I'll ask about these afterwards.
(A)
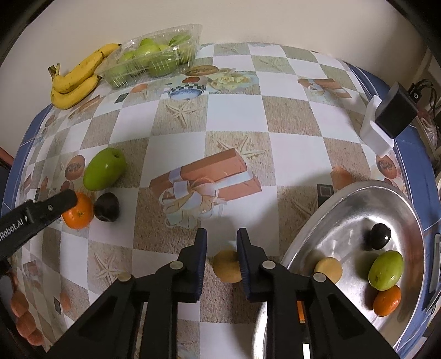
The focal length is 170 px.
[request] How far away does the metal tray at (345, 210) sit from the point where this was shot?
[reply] around 4.6 in
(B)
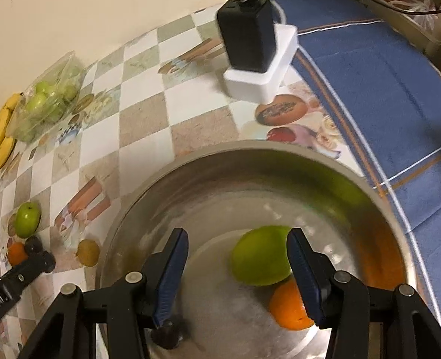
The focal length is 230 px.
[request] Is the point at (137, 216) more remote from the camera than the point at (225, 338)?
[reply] yes
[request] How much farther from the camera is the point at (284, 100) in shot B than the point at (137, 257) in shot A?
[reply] 3.1 in
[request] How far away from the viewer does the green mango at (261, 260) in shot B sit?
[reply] around 5.1 in
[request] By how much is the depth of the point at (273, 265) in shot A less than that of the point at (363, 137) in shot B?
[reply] 3.9 in
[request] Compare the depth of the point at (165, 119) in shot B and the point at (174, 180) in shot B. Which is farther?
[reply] the point at (165, 119) in shot B
